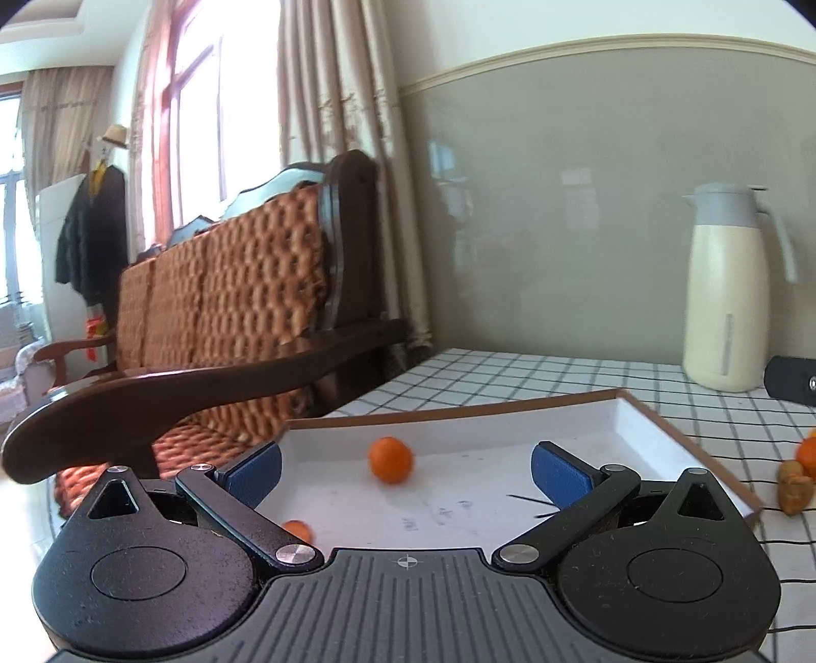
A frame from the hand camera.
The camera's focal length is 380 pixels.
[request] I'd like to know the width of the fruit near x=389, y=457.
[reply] ~4.0 cm
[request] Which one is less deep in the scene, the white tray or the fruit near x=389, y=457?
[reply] The fruit
